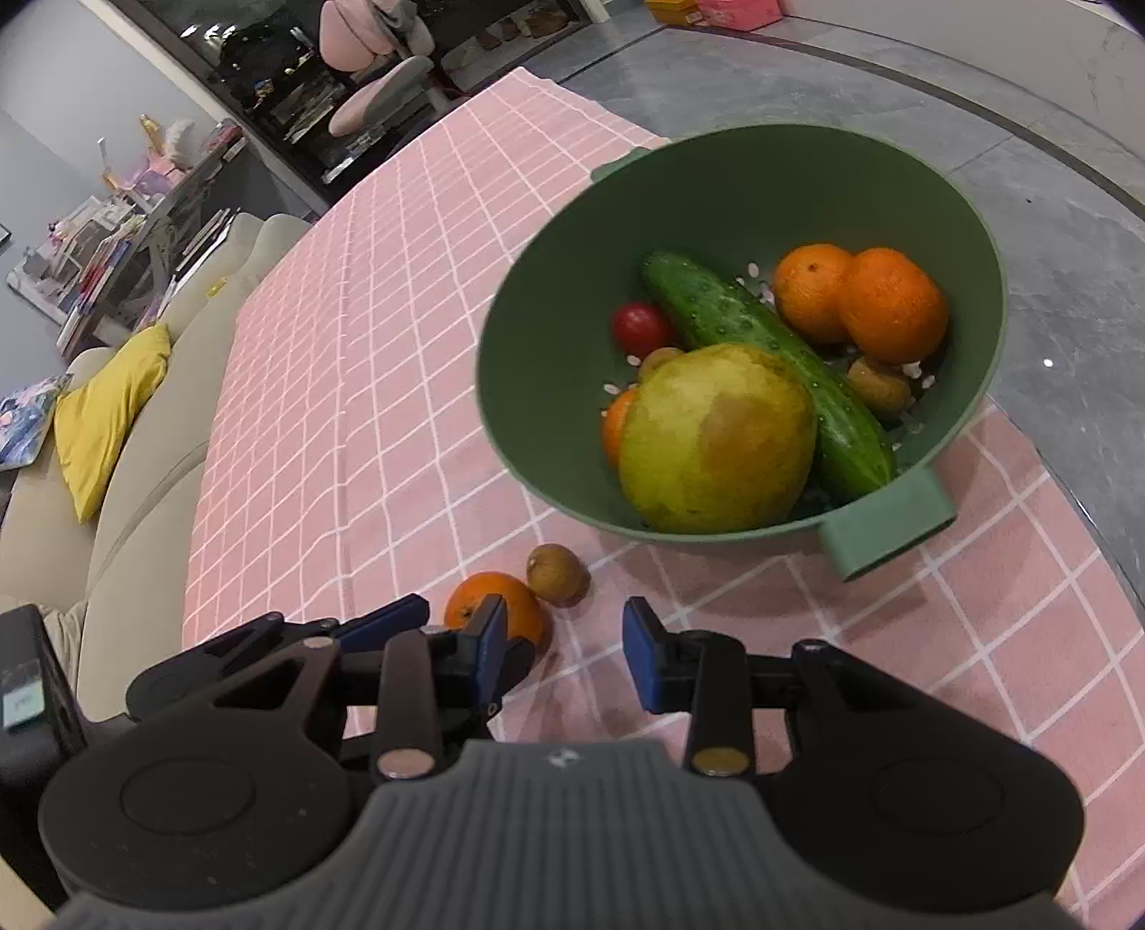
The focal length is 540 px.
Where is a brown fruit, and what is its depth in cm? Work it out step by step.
Position in the image: (557, 573)
Edges: (532, 551), (581, 600)
Span in pixels = sqrt((581 - 532)**2 + (600 - 551)**2) = 69 px
Physical span ~ 3.1 cm
Depth = focal length * physical span / span in pixels = 540 * 3.1 / 69 = 24.3 cm
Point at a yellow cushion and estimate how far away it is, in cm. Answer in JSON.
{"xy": [108, 415], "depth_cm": 91.4}
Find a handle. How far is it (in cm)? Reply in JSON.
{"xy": [888, 530], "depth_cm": 10.6}
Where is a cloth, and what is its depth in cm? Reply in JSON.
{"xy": [358, 358], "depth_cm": 44.0}
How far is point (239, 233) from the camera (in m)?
1.176
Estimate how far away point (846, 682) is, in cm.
7.6
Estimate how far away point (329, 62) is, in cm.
154.1
